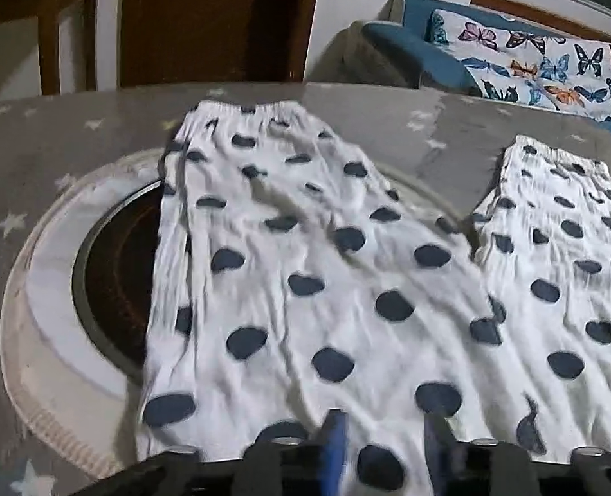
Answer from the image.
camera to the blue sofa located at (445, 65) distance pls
144.1 cm

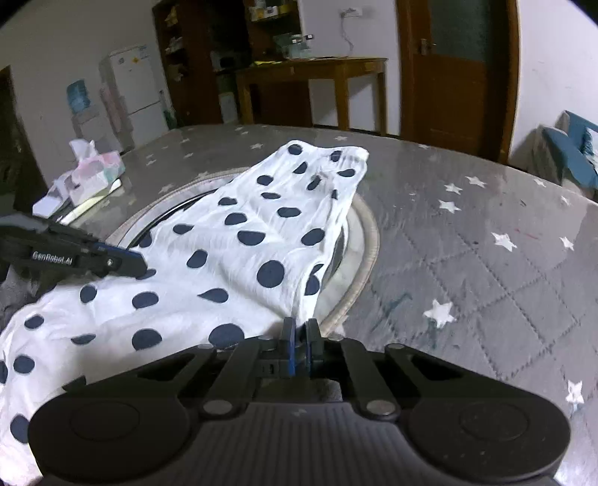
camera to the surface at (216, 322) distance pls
17.3 cm

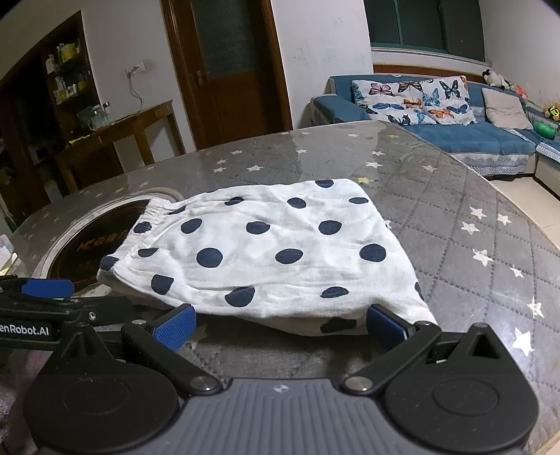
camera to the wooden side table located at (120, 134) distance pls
135.0 cm

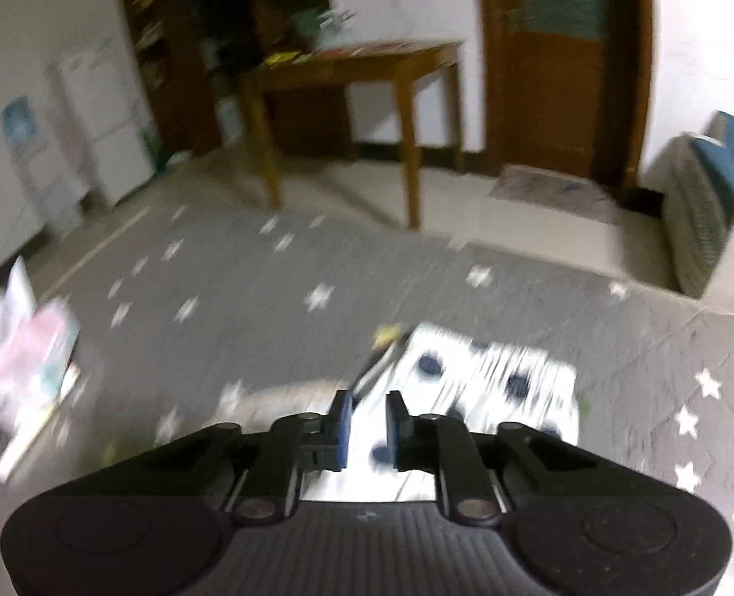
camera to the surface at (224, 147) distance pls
309.6 cm

